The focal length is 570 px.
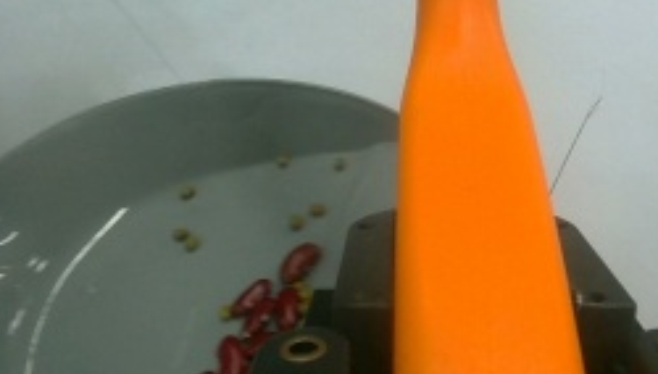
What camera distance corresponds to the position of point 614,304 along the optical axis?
0.238 feet

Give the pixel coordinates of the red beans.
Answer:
(246, 351)

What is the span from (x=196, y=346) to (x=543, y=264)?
141 millimetres

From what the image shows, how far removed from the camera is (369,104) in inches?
9.79

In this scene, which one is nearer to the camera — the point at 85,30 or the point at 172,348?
the point at 172,348

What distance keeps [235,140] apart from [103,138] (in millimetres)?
56

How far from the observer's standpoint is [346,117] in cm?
25.1

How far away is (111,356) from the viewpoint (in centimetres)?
19.2

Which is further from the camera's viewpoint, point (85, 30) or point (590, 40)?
point (85, 30)

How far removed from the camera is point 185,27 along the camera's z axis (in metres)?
0.325

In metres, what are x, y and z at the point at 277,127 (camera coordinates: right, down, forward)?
(-0.021, -0.025, 0.254)

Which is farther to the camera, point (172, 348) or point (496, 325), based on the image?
point (172, 348)

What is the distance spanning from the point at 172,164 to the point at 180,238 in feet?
0.138

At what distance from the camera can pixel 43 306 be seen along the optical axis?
0.696ft

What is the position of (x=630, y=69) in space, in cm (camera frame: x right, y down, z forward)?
(13.2, -5.2, 23.9)

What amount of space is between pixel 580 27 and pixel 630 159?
0.292ft

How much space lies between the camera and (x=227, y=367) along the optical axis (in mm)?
181

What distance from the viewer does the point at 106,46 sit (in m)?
0.328
